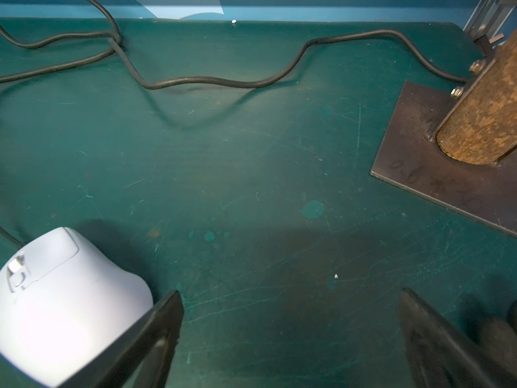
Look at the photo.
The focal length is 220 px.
Prompt: By how much should the gripper move forward to bring its tips level with the metal plate at (444, 188)? Roughly is fine.
Response: 4 inches

Prompt: Tell me whether the white mouse at (58, 302) is left or right of the end effector.
Response: left

Prompt: how far away is the white mouse at (58, 302) from the camera in this shot
Roughly is fine.
Response: 5 inches

Prompt: What lateral offset separates the metal plate at (444, 188) from the gripper's fingertips? Roughly is fine.
Response: right: 6 inches

